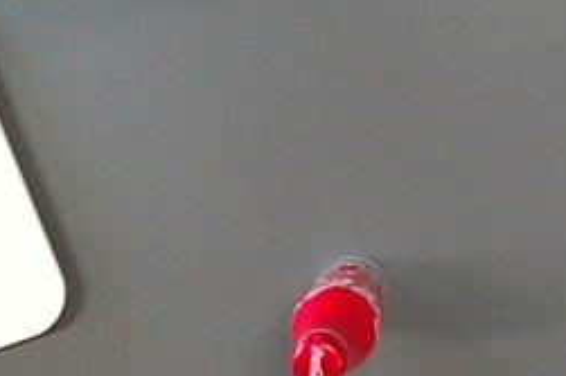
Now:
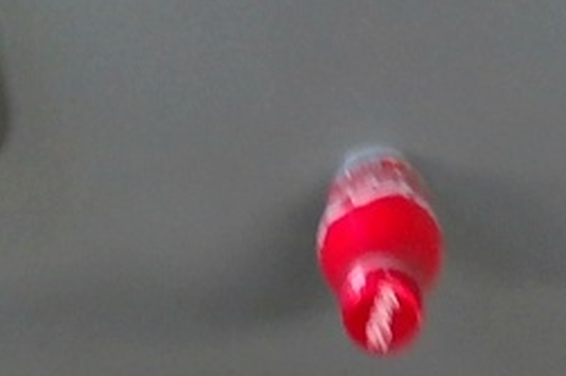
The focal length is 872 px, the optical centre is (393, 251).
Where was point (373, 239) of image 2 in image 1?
[316, 318]
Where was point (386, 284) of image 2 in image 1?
[315, 344]
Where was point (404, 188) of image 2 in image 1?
[347, 280]
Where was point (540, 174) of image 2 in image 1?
[468, 254]
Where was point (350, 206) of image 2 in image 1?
[312, 301]
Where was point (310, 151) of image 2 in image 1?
[295, 270]
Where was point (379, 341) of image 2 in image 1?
out of view
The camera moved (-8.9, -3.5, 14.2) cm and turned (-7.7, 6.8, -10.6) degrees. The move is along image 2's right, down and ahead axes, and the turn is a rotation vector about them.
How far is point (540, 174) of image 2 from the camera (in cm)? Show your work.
Match in image 1: (468, 254)
Lens distortion: small
Corrected for the turn = (468, 254) rotated by (7.7, -6.8, 10.6) degrees = (374, 141)
Disparity in x = 374 - 540 = -166 px
Pixels from centre = 374 - 393 = -19 px
Depth = (focal length * move right - pixels from centre * move ahead) / disparity = (872 * (-8.9) - (-19) * 14.2) / (-166) = (-7760.8 - (-269.8)) / (-166) = -7491 / (-166) = 45.1 cm
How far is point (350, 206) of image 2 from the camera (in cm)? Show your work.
Match in image 1: (312, 301)
Lens distortion: small
Corrected for the turn = (312, 301) rotated by (7.7, -6.8, 10.6) degrees = (209, 158)
Disparity in x = 209 - 350 = -141 px
Pixels from centre = 209 - 393 = -184 px
Depth = (focal length * move right - pixels from centre * move ahead) / disparity = (872 * (-8.9) - (-184) * 14.2) / (-141) = (-7760.8 - (-2612.8)) / (-141) = -5148 / (-141) = 36.5 cm
